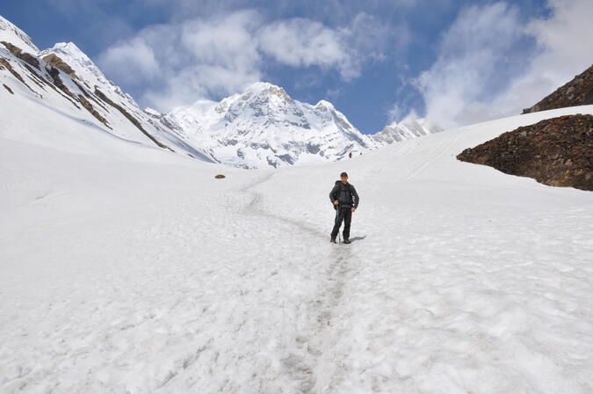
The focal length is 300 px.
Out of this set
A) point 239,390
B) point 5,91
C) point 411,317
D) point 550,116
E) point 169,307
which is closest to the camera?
point 239,390

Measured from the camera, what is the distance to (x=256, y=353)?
5.41m

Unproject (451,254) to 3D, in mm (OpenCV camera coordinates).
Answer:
(4466, 1653, 8547)

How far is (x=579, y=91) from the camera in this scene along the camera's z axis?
40344 mm

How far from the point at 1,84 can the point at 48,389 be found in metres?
79.5

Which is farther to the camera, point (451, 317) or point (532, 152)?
point (532, 152)

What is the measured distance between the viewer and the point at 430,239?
1052cm

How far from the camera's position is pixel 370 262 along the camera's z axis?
31.9 ft

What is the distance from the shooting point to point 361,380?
175 inches

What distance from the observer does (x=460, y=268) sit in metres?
7.40

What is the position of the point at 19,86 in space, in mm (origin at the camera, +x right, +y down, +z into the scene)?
(-67533, -26906, 72625)

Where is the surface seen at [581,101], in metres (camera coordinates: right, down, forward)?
(37.39, -12.52, 39.09)

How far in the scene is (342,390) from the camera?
4.38m

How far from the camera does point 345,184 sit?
1338 cm

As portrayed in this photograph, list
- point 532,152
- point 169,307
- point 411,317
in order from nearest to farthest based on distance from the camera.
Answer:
1. point 411,317
2. point 169,307
3. point 532,152

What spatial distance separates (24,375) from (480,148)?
118 feet

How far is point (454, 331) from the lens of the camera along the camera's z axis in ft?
16.0

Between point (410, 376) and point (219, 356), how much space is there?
3.19m

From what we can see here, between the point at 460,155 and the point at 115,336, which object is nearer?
the point at 115,336

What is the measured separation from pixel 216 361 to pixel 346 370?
2.22 meters

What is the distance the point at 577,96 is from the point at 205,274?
53647 millimetres

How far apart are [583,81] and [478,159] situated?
88.0 feet

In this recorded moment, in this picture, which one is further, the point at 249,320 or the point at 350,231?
the point at 350,231
